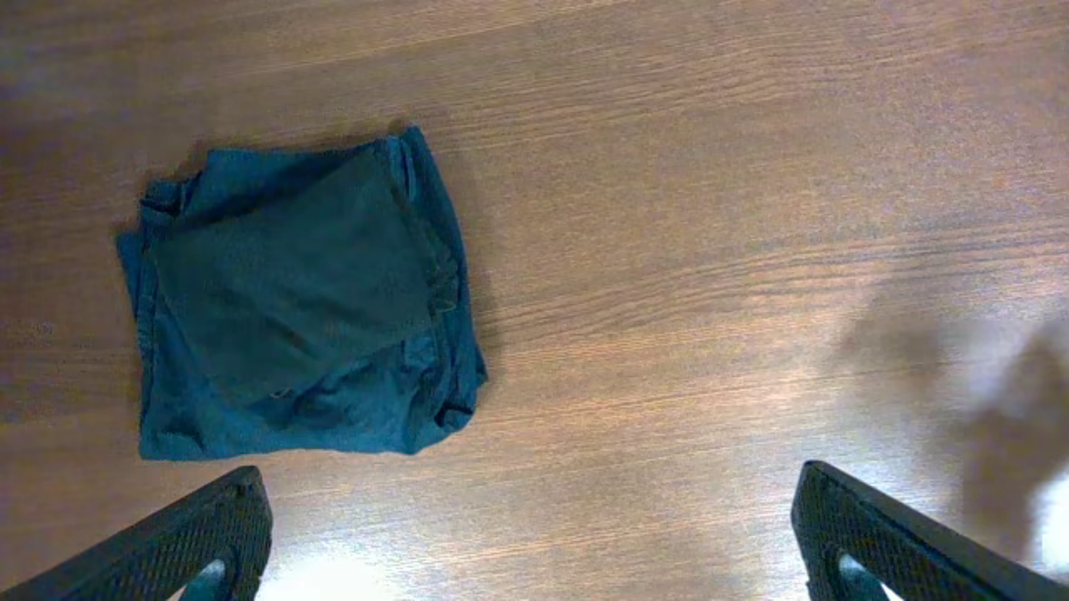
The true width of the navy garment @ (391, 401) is 11.1in.
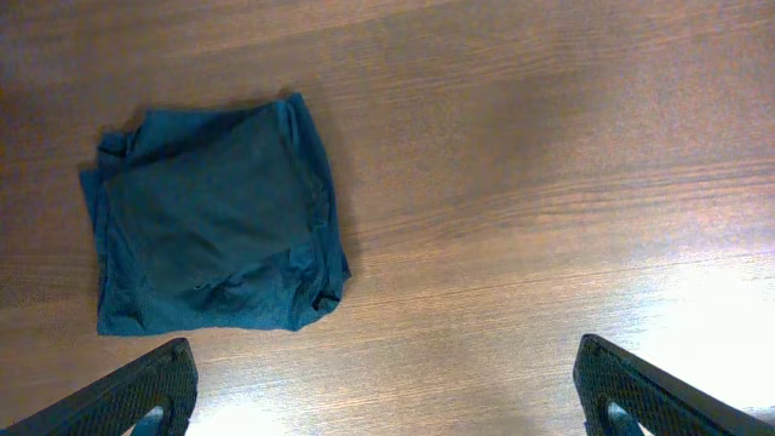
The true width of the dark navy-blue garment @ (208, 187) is 11.2in.
